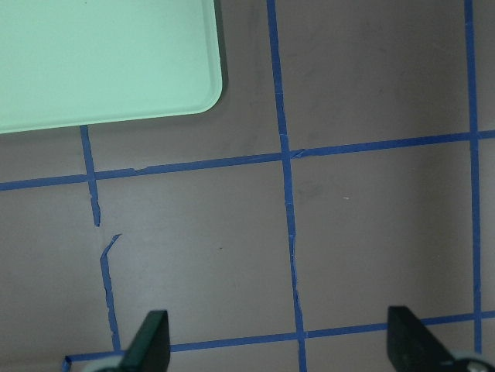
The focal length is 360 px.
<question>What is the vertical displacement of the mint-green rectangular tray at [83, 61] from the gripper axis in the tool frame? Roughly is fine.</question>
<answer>up: 0.18 m</answer>
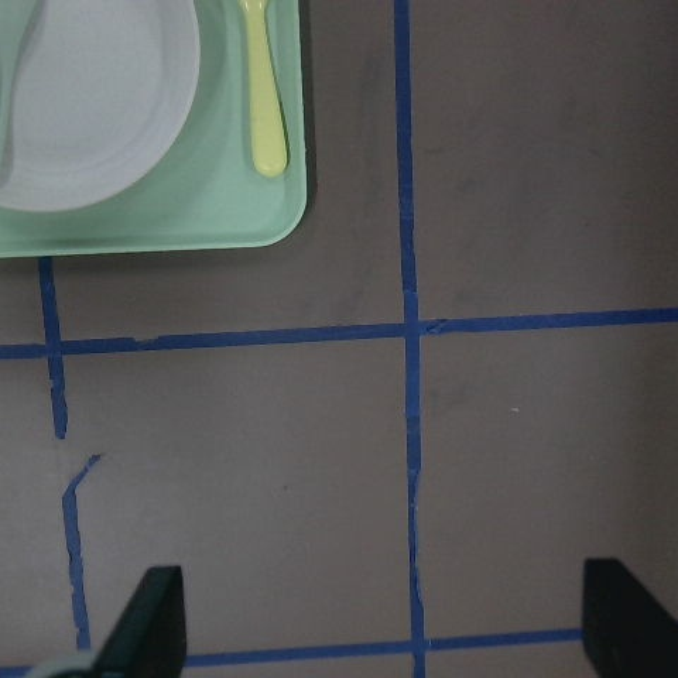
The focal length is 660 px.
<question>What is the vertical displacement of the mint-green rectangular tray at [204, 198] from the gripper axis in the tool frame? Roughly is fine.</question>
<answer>up: 0.12 m</answer>
